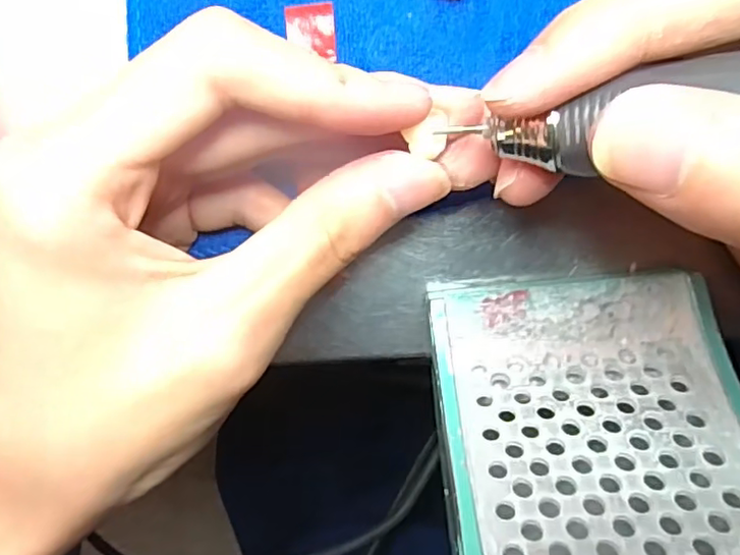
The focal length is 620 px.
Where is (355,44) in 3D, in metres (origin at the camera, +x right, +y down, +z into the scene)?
(-0.004, -0.068, 0.177)

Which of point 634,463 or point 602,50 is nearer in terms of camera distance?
point 602,50

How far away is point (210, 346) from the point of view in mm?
129

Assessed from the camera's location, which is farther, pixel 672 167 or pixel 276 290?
pixel 276 290

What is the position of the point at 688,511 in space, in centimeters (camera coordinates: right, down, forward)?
(7.0, 5.1, 14.7)

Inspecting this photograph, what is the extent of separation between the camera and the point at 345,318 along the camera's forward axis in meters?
0.192

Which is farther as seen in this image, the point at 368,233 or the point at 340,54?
the point at 340,54

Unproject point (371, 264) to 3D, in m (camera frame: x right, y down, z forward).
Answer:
(0.000, -0.004, 0.190)

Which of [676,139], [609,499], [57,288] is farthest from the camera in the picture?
[609,499]

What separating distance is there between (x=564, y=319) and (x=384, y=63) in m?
0.089

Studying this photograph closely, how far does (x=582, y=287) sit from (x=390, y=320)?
0.183ft

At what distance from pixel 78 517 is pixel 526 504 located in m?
0.104

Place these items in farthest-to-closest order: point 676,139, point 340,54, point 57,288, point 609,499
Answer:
point 340,54, point 609,499, point 57,288, point 676,139

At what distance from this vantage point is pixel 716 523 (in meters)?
0.145

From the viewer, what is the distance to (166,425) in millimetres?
130

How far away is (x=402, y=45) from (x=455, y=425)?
107mm

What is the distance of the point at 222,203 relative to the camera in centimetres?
17.3

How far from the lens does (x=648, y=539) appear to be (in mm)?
143

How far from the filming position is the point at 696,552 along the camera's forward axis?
0.141m

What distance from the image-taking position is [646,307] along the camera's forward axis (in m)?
0.176

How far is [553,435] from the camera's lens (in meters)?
0.162

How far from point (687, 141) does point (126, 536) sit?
1.100m
